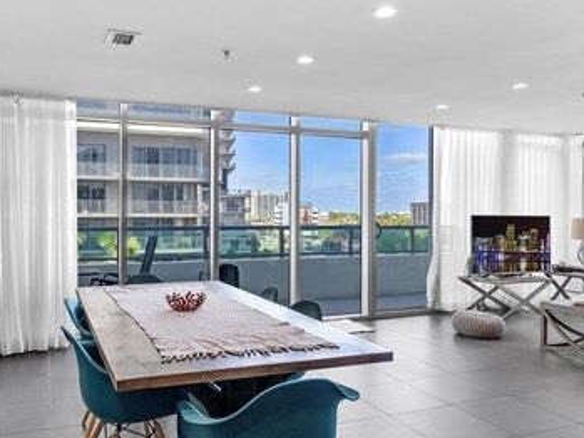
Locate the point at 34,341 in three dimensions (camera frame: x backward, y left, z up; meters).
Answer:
(-5.02, 2.52, -1.20)

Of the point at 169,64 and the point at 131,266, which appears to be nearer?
the point at 169,64

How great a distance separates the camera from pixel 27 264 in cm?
495

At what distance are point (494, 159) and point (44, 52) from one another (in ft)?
20.1

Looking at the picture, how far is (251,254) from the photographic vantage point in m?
6.79

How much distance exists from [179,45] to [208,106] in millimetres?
2060

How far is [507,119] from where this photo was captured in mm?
6905

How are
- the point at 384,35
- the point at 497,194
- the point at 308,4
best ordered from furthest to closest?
the point at 497,194
the point at 384,35
the point at 308,4

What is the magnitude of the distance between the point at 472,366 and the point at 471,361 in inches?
6.8

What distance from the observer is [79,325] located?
2.96m

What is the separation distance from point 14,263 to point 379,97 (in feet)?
12.9

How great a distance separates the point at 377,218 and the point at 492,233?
143cm

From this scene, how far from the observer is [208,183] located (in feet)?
20.0

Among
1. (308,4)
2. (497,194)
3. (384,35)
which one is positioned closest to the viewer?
(308,4)

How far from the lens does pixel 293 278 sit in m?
6.57

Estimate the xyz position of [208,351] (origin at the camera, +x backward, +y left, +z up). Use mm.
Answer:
(-2132, 340, -533)

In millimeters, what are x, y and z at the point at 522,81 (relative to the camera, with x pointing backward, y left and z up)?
(-4981, -2011, 1218)

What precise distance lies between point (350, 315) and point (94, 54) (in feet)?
15.2

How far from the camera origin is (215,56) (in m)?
3.95

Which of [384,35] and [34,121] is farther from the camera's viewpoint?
[34,121]

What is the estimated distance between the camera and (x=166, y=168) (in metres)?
5.93

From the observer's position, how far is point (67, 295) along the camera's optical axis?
5.16 meters

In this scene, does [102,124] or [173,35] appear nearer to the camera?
[173,35]
